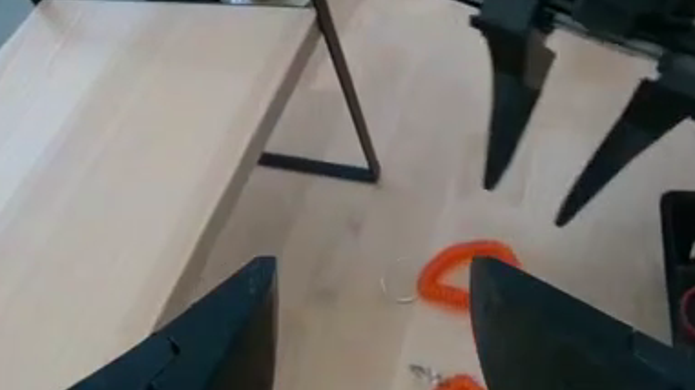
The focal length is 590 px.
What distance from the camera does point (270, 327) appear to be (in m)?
0.09

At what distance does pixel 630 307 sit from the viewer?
32.1 cm

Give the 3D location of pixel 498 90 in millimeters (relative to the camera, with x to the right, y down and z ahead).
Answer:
(68, -47, 268)

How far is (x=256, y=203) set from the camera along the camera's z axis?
41.5cm

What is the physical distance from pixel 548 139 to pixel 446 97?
3.10 inches

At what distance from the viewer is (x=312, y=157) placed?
427 mm

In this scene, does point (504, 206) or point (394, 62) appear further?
point (394, 62)

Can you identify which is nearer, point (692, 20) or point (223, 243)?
point (692, 20)

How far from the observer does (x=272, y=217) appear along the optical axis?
406mm

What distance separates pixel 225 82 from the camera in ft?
0.89

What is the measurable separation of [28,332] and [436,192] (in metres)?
0.25

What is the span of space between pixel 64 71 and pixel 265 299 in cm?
27.2

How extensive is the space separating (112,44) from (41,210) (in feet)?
0.34

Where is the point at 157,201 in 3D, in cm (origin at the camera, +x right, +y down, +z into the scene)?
(-7.9, 0.3, 24.0)

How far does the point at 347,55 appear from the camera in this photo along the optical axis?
47.7 cm

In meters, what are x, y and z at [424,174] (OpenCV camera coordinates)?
(0.050, -0.014, 0.397)

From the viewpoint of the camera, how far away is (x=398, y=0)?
49.9 centimetres

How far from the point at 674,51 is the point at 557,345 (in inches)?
7.76

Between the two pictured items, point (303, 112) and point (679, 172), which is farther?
point (303, 112)

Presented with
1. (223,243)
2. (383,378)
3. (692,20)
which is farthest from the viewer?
(223,243)

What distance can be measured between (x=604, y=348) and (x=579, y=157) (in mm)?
329

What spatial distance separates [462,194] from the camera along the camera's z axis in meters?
0.38

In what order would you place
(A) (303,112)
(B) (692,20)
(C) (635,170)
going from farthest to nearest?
(A) (303,112)
(C) (635,170)
(B) (692,20)
